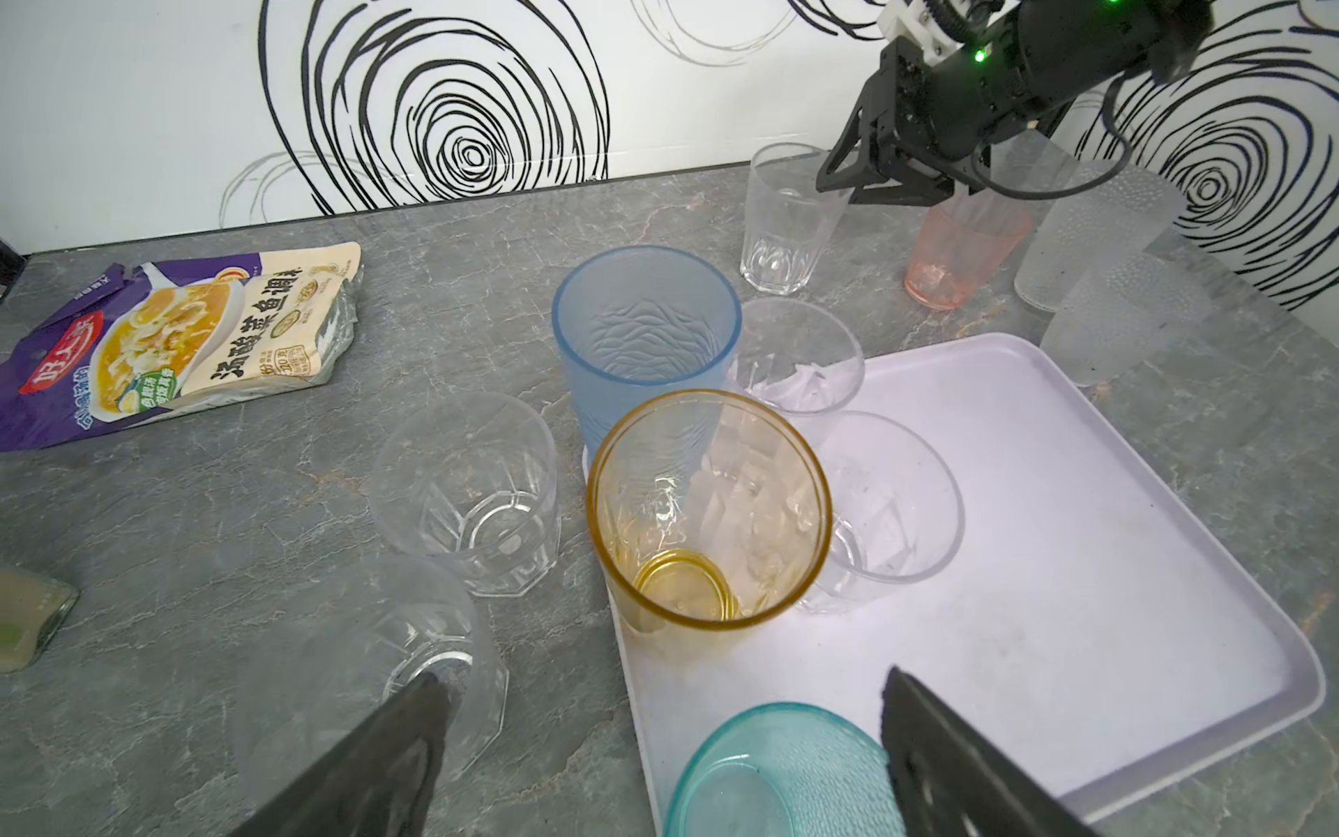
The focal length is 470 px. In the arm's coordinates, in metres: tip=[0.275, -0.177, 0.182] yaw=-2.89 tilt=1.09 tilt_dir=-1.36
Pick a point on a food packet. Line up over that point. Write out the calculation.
Food packet: pixel (174, 338)
Spot straight below the gripper: (643, 741)
Offset right in the picture ≈ -0.348 m
Offset up in the picture ≈ 0.234 m
Picture right, in the arm's axes = (cos(yaw), sin(yaw)) = (cos(-2.89), sin(-2.89)) = (-0.969, -0.249)
Picture up, in the arm's axes = (-sin(yaw), cos(yaw)) = (0.249, -0.969)
Move = offset right * picture right + offset up * picture up = -0.348 * (-0.969, -0.249) + 0.234 * (0.249, -0.969) = (0.395, -0.140) m
Goal = tip + move = (0.275, -0.177) + (0.395, -0.140) = (0.670, -0.317) m
Distance to move = sqrt(0.395^2 + (-0.140)^2) = 0.419 m
Lined up before the move (within 0.02 m)? 0.419 >= 0.02, so no
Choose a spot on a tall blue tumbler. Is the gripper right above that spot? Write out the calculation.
Tall blue tumbler: pixel (648, 318)
Spot straight below the gripper: (643, 741)
Offset right in the picture ≈ -0.004 m
Offset up in the picture ≈ 0.169 m
Picture right, in the arm's axes = (cos(yaw), sin(yaw)) = (cos(-2.89), sin(-2.89)) = (-0.969, -0.249)
Picture up, in the arm's axes = (-sin(yaw), cos(yaw)) = (0.249, -0.969)
Move = offset right * picture right + offset up * picture up = -0.004 * (-0.969, -0.249) + 0.169 * (0.249, -0.969) = (0.046, -0.163) m
Goal = tip + move = (0.275, -0.177) + (0.046, -0.163) = (0.321, -0.340) m
Distance to move = sqrt(0.046^2 + (-0.163)^2) = 0.169 m
Lined up (within 0.02 m)? 0.169 >= 0.02, so no
